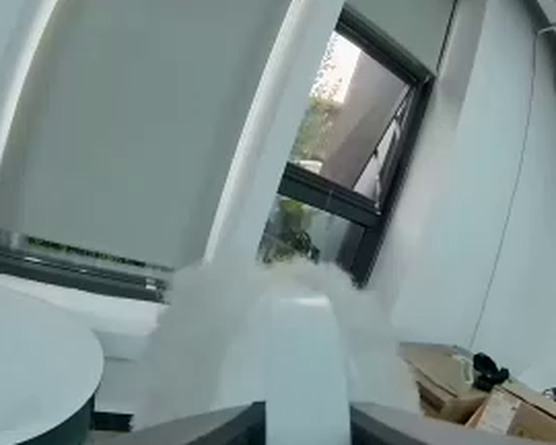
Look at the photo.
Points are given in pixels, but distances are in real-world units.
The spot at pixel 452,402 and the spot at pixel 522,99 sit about 176.4 centimeters from each other.
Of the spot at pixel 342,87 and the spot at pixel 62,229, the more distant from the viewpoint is the spot at pixel 342,87.
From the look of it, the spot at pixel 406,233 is 143.3 centimeters from the camera.
